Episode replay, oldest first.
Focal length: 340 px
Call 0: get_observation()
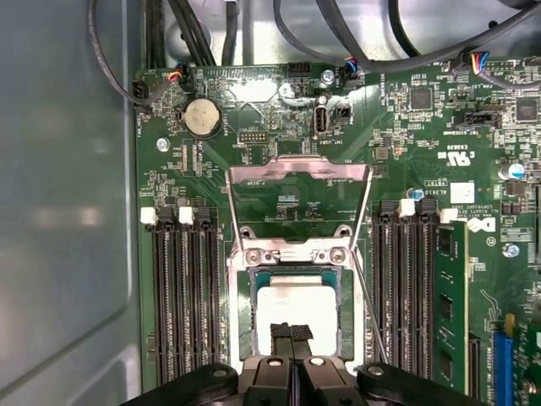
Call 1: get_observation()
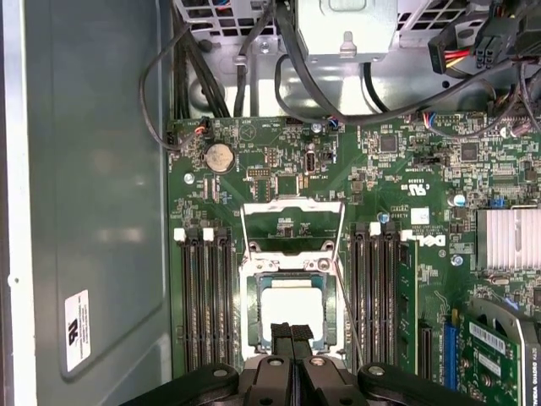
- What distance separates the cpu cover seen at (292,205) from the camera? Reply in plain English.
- 24 centimeters, roughly.
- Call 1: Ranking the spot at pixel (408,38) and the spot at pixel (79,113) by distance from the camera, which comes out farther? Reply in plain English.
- The spot at pixel (408,38) sits farther back.
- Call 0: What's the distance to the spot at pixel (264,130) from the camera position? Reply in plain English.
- I'd estimate 19 centimeters.
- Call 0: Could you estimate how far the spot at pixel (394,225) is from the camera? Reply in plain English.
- I'd say 18 centimeters.
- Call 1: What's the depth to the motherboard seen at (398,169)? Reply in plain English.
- About 24 centimeters.
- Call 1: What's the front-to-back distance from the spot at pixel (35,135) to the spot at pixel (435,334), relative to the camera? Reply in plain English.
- 12 centimeters farther.
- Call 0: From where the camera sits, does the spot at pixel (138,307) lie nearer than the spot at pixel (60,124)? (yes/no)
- no
